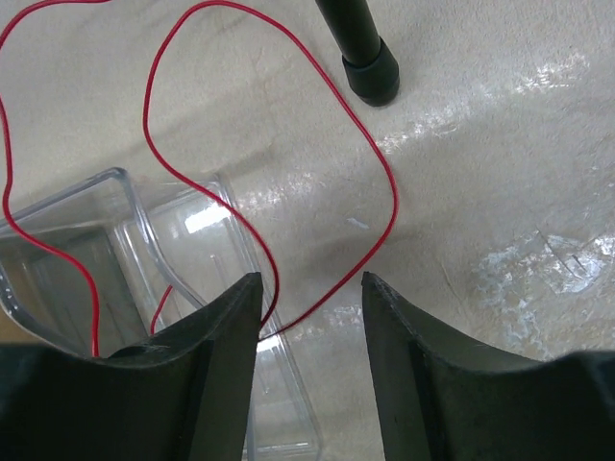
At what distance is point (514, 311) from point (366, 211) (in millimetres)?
73

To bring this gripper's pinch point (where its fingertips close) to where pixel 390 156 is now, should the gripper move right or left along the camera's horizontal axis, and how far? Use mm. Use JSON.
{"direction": "right", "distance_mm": 33}

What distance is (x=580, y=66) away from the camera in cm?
13.2

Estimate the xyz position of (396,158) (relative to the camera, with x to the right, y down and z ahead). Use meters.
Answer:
(0.034, -0.032, 0.156)

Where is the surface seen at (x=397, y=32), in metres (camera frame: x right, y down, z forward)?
(0.032, -0.080, 0.147)

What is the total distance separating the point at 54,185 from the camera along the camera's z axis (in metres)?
0.215

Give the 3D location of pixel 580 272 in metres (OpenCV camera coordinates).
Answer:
(0.102, 0.014, 0.144)

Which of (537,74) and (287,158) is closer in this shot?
(537,74)

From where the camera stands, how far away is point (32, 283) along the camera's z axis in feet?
0.758

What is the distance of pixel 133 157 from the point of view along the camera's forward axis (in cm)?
19.5

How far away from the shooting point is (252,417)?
0.203m

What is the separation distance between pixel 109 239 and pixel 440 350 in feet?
0.636

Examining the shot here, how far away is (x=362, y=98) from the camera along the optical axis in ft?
0.491

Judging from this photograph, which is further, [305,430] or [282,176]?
[305,430]

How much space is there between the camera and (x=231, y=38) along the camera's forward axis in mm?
167

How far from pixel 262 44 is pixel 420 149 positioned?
8.2 centimetres

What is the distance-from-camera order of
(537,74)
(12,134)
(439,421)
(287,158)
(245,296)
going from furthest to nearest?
(12,134) > (287,158) > (537,74) > (245,296) > (439,421)

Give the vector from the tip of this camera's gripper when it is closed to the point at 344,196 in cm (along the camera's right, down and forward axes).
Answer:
(1.4, -3.5, 1.7)

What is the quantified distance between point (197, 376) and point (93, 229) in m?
0.175

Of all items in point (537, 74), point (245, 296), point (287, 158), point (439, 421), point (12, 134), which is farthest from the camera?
point (12, 134)

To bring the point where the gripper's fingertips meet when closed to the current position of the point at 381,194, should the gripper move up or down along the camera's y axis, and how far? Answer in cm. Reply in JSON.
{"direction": "up", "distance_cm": 3.6}

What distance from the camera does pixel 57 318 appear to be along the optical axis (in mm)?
233

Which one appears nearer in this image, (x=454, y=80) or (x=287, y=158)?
(x=454, y=80)

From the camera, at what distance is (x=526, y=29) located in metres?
0.134

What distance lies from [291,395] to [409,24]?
7.00 inches

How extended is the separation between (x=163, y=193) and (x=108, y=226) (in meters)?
0.042

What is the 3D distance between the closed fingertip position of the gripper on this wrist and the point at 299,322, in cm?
4.3
